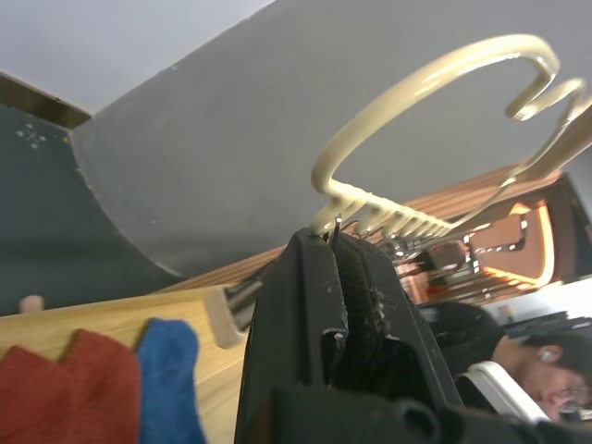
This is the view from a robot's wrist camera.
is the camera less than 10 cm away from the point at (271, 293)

yes

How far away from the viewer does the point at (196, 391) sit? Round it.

34 cm

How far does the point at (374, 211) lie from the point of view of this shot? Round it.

11 cm

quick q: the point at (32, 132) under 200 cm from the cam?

yes

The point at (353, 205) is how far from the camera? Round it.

9 cm

